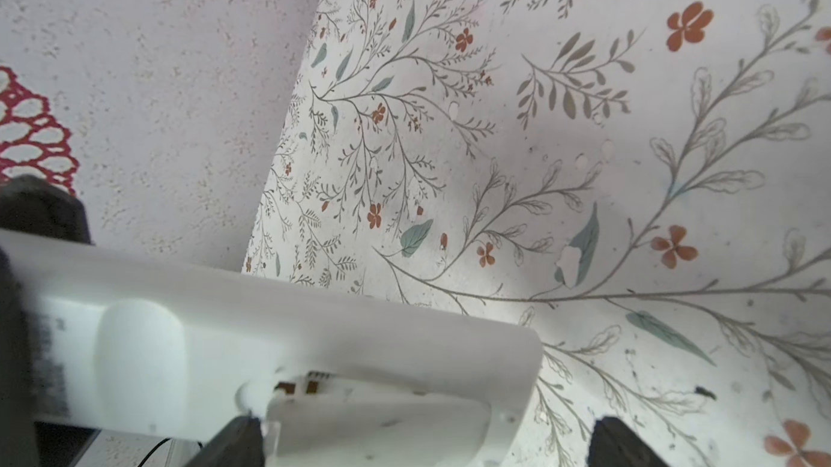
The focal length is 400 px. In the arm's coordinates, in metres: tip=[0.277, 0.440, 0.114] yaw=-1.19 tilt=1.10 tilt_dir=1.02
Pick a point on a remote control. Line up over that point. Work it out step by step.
Remote control: pixel (293, 353)
Where the gripper would land: (487, 430)
Gap right in the image ≈ -0.022 m
Gap up in the image ≈ 0.018 m
Image right, in the arm's axes = (cos(yaw), sin(yaw)) = (cos(-1.19), sin(-1.19)) = (0.372, -0.928)
Image up, in the arm's axes = (-sin(yaw), cos(yaw)) = (0.928, 0.372)
Move = gap right × image right + gap up × image up = -0.022 × (0.372, -0.928) + 0.018 × (0.928, 0.372) = (0.009, 0.027) m
Goal = tip + move = (0.277, 0.440) + (0.009, 0.027) = (0.286, 0.467) m
Length of the move = √(0.009² + 0.027²) = 0.028 m
Already lined up (within 0.02 m)? 0.028 ≥ 0.02, so no
